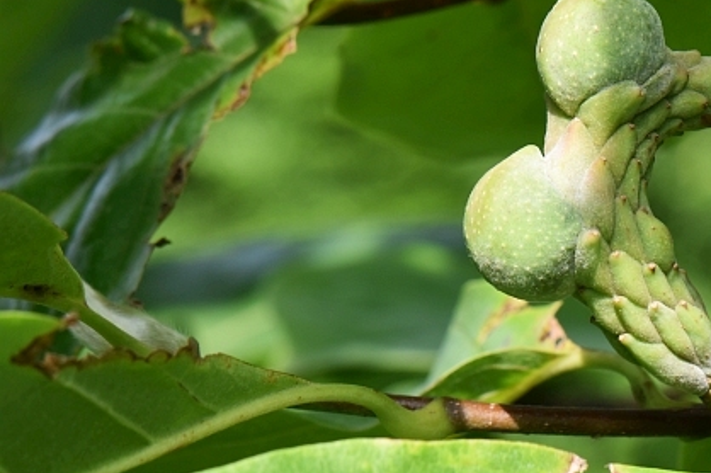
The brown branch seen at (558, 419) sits 19.7 cm from the camera.
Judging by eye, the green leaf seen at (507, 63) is 27.5 cm from the camera.
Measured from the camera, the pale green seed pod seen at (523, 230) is 18.7 cm away.
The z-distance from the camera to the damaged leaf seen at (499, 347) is 24.5 cm.
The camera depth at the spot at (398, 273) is 34.9 cm.
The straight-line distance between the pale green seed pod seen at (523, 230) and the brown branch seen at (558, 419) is 2.3 cm.
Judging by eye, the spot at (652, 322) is 19.3 cm from the camera.
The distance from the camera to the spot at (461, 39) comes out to 27.2 cm.
